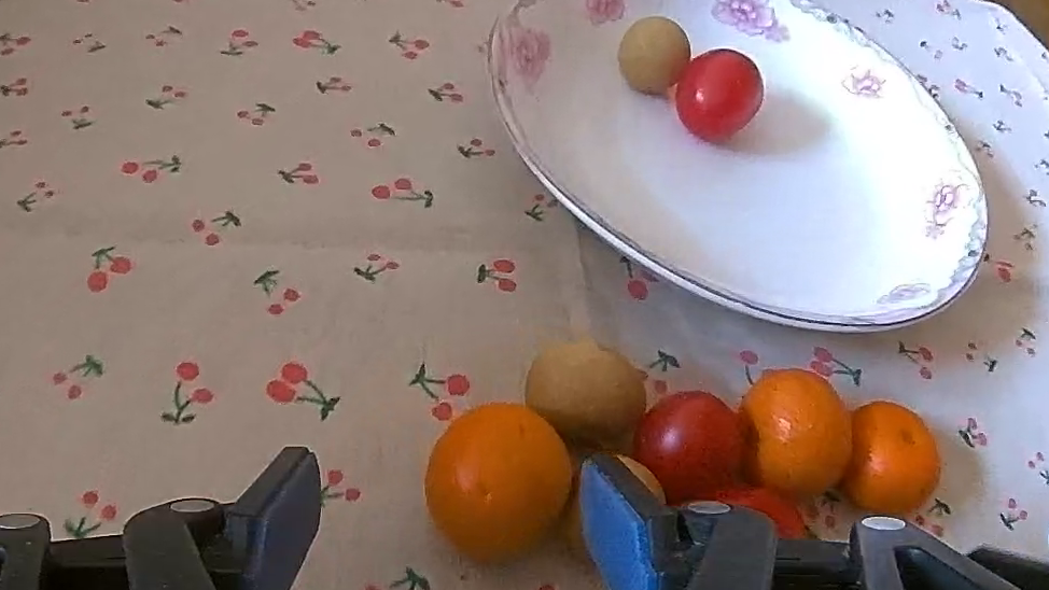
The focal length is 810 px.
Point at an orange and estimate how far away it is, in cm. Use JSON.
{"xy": [497, 481], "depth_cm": 17.0}
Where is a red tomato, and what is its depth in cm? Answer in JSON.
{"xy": [717, 93], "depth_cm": 26.5}
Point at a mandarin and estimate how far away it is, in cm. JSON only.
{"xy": [897, 462], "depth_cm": 19.0}
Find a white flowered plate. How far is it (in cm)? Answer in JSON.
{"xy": [843, 210], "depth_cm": 27.0}
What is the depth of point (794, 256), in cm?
25.2
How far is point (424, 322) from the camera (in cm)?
22.4
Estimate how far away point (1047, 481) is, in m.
0.214
